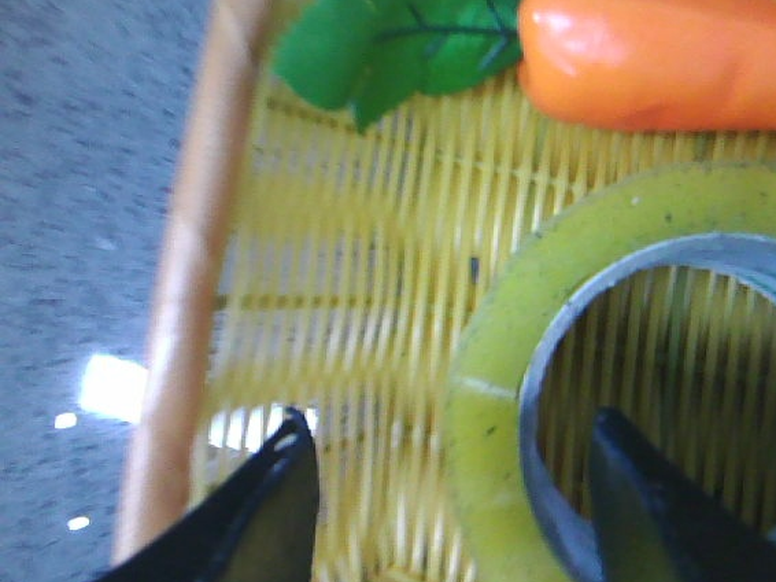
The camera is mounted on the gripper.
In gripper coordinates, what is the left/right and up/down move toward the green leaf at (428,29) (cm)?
left: 0.3, up: 7.0

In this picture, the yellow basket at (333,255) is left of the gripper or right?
left

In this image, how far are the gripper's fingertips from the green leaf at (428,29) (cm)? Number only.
11.1

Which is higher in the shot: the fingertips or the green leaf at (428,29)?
the green leaf at (428,29)

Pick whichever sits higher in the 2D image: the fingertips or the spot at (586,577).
the fingertips

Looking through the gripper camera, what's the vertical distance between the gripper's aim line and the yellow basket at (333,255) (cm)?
up: 1.4

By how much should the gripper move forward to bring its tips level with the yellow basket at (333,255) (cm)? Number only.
7.1

